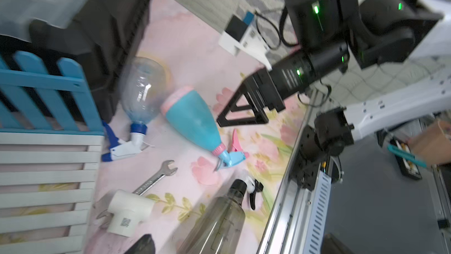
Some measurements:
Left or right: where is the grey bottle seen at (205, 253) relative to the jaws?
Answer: left
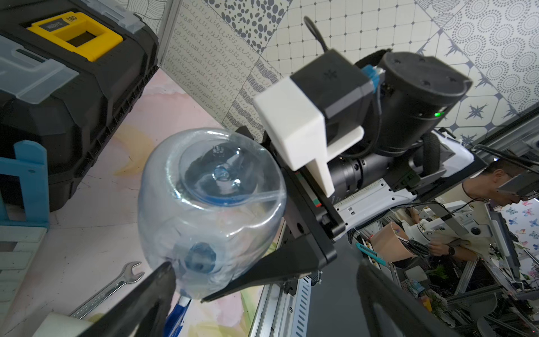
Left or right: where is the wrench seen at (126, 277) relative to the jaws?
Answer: left
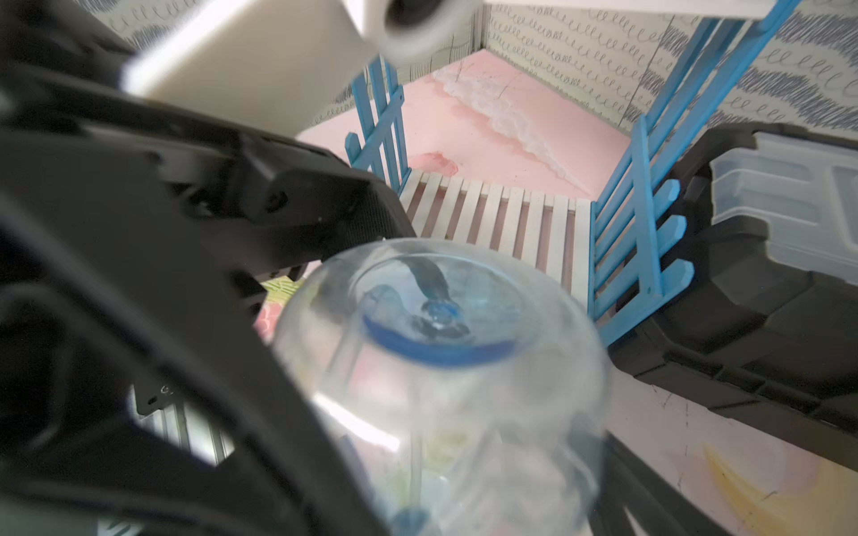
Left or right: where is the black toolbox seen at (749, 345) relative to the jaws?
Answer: right
